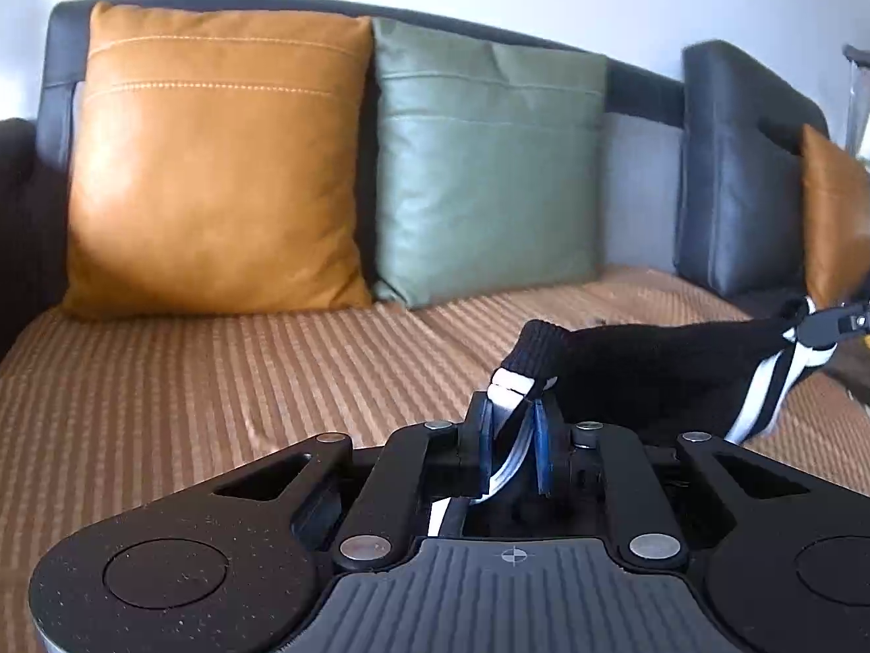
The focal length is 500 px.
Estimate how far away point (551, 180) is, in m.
0.751
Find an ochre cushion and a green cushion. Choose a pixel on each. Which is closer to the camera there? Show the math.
Ochre cushion: pixel (213, 190), depth ≈ 49.1 cm
Green cushion: pixel (488, 173), depth ≈ 69.2 cm
Depths: 49.1 < 69.2
Closer: ochre cushion
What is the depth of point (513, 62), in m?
0.698
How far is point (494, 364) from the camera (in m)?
0.579
